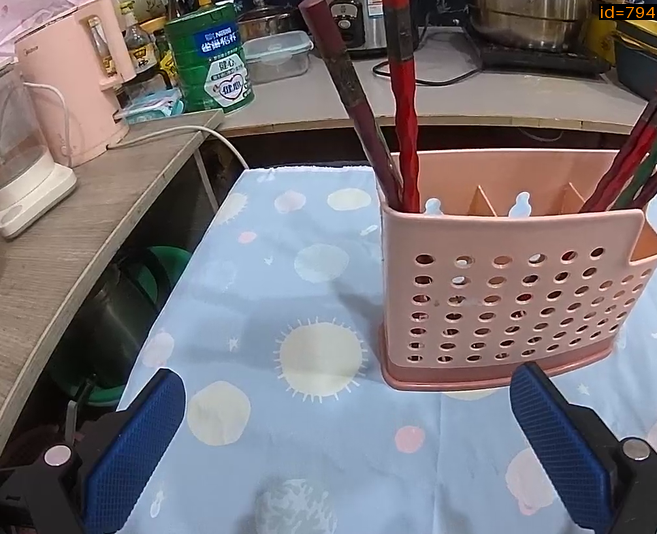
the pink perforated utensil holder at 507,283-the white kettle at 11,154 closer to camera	The pink perforated utensil holder.
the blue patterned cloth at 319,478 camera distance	22.7 centimeters.
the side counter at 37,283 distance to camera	33.9 centimeters.
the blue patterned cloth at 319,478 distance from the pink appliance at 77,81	61.1 centimeters.
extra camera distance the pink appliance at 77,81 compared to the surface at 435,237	30.2 centimeters.
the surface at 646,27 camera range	53.4 centimeters.
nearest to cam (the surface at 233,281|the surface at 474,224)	The surface at 474,224.
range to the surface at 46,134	49.1 centimeters.
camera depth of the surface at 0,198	41.4 centimeters.
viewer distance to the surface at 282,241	38.9 centimeters.
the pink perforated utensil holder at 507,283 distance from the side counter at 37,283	42.3 centimeters.
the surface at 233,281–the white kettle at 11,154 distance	51.9 centimeters.
